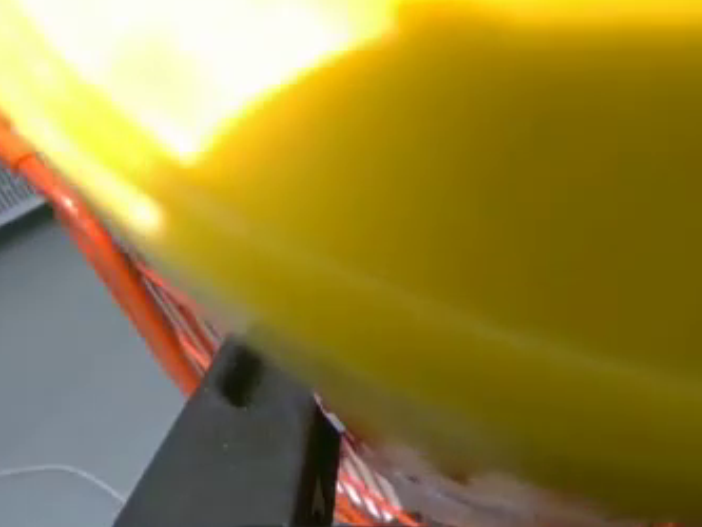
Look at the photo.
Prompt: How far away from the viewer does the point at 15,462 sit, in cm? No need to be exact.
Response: 134 cm

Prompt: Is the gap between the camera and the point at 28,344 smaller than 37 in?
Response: No

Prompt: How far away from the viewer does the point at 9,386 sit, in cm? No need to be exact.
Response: 145 cm

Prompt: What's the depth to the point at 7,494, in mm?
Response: 1302 mm

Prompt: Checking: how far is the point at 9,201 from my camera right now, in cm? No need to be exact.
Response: 163 cm

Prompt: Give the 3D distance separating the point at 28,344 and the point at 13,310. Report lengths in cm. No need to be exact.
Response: 11 cm

